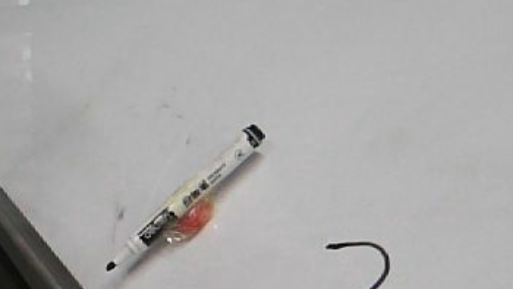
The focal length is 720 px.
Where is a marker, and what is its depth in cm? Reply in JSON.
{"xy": [241, 150], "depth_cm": 47.3}
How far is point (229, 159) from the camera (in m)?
0.474
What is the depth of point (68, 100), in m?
0.656
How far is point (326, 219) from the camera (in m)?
0.430
